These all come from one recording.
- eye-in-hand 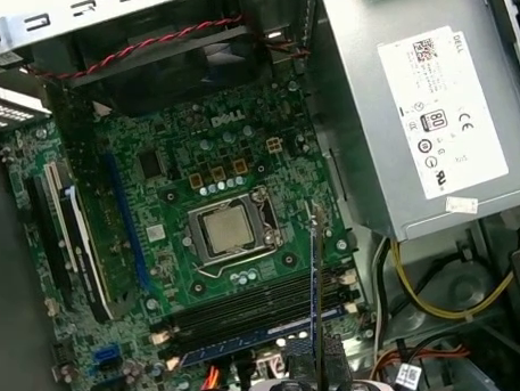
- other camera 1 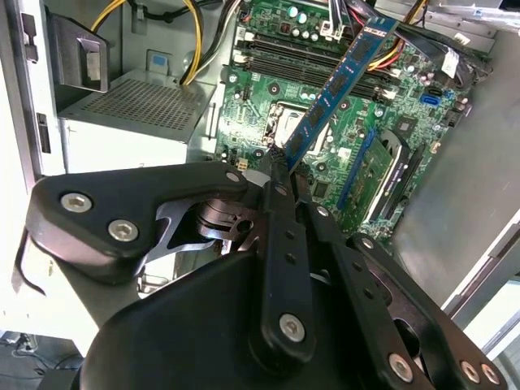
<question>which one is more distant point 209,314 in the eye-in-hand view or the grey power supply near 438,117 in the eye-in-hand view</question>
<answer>point 209,314 in the eye-in-hand view</answer>
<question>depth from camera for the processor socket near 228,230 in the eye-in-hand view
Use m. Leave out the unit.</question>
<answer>0.355</answer>
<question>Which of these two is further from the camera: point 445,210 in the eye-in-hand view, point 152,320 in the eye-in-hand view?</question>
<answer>point 152,320 in the eye-in-hand view</answer>
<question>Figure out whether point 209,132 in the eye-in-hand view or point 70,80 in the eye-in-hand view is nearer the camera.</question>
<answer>point 70,80 in the eye-in-hand view</answer>
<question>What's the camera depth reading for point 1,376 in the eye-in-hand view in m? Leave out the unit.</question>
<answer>0.307</answer>
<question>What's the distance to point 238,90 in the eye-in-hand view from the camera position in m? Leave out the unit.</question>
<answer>0.359</answer>
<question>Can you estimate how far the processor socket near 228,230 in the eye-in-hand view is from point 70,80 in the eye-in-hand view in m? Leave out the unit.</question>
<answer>0.169</answer>
